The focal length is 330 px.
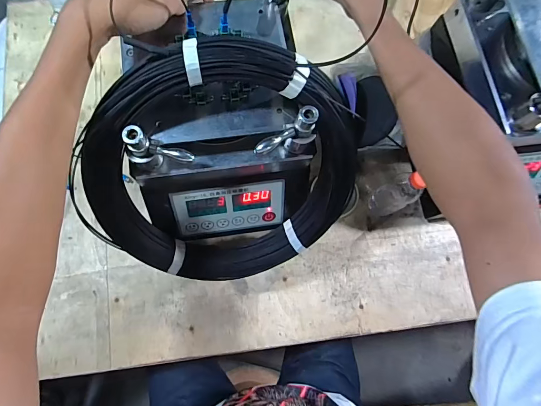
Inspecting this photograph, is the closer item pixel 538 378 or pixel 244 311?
pixel 538 378

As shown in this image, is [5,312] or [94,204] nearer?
[5,312]

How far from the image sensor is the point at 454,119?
31.3 centimetres

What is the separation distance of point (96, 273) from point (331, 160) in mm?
439

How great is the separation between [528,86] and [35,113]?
544mm

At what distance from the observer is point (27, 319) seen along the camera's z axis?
0.226 metres

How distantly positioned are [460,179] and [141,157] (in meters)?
0.307

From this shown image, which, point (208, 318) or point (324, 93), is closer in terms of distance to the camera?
point (324, 93)

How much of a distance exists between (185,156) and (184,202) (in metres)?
0.101

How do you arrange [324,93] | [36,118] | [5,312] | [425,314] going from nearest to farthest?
[5,312]
[36,118]
[324,93]
[425,314]

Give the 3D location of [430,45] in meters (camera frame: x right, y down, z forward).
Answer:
(0.250, -0.249, 0.544)

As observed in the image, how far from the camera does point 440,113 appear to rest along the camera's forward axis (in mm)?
321

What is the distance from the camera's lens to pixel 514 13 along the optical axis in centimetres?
43.2

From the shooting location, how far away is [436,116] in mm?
324

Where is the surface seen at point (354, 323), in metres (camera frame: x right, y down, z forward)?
(0.142, 0.207, 0.585)

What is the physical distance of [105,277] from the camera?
1.810 ft

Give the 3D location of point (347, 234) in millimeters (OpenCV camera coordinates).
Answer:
(139, 57, 618)

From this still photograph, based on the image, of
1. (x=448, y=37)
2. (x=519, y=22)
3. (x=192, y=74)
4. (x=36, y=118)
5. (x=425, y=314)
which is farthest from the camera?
(x=425, y=314)

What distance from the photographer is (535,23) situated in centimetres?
42.4

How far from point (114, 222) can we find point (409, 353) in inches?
44.83

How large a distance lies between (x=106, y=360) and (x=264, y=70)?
20.06 inches

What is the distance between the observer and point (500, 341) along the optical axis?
0.797 ft

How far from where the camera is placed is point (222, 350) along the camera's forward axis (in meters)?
0.549
